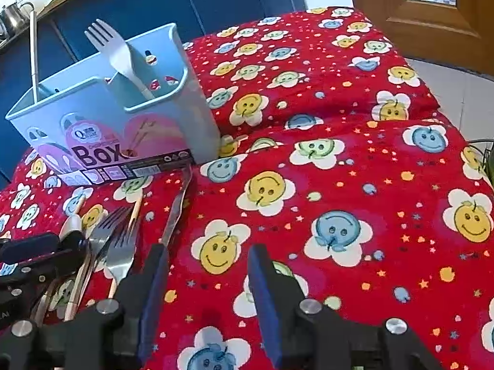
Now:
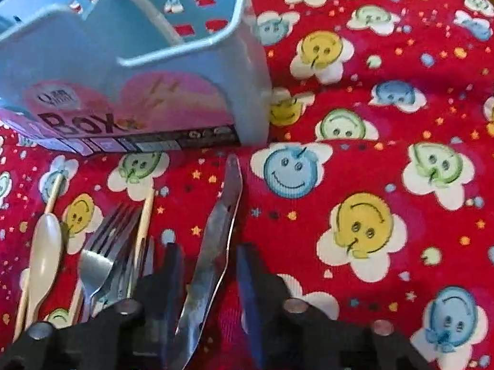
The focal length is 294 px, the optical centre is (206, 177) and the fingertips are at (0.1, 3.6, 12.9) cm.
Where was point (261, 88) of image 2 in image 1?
[210, 134]
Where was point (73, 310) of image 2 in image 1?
[81, 271]
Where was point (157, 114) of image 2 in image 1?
[144, 144]
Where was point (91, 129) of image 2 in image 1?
[104, 159]
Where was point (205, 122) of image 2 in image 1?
[172, 147]
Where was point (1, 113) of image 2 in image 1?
[45, 149]
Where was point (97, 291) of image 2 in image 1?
[99, 252]
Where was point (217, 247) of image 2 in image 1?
[177, 212]
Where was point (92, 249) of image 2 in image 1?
[99, 227]
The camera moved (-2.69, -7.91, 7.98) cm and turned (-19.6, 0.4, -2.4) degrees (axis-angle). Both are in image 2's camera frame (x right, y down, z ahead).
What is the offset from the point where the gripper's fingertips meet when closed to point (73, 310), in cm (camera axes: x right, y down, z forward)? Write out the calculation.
Match in image 1: (81, 271)
Lens distortion: large, but it mostly cancels out here
Corrected for the turn = (81, 271) rotated by (19.6, -0.4, 2.4) degrees = (83, 162)
Parallax in y = 162 - 310 = -148 px
Pixels from centre = 162 - 177 = -15 px
Depth = (focal length × move down - pixels from centre × move ahead) / parallax = (294 × (-7.91) - (-15) × 7.98) / (-148) = (-2325.54 - (-119.7)) / (-148) = -2205.84 / (-148) = 14.9 cm
Right of the camera ≈ -7.9 cm
Down from the camera ≈ 7.9 cm
Offset = (right, down, depth) - fingertips = (-7.9, 7.9, 14.9) - (0.1, 3.6, 12.9) = (-8.0, 4.3, 2.0) cm
Would the fingertips close on that exact spot? no
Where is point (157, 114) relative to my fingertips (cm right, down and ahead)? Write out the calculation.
Match in image 1: (144, 144)
Lens distortion: small
Corrected for the turn = (144, 144) rotated by (19.6, -0.4, 2.4) degrees = (139, 30)
Parallax in y = 30 - 114 = -84 px
Pixels from centre = 30 - 177 = -147 px
Depth = (focal length × move down - pixels from centre × move ahead) / parallax = (294 × (-7.91) - (-147) × 7.98) / (-84) = (-2325.54 - (-1173.06)) / (-84) = -1152.48 / (-84) = 13.7 cm
Right of the camera ≈ -2.4 cm
Down from the camera ≈ -3.1 cm
Offset = (right, down, depth) - fingertips = (-2.4, -3.1, 13.7) - (0.1, 3.6, 12.9) = (-2.5, -6.7, 0.8) cm
Would the fingertips close on that exact spot? no
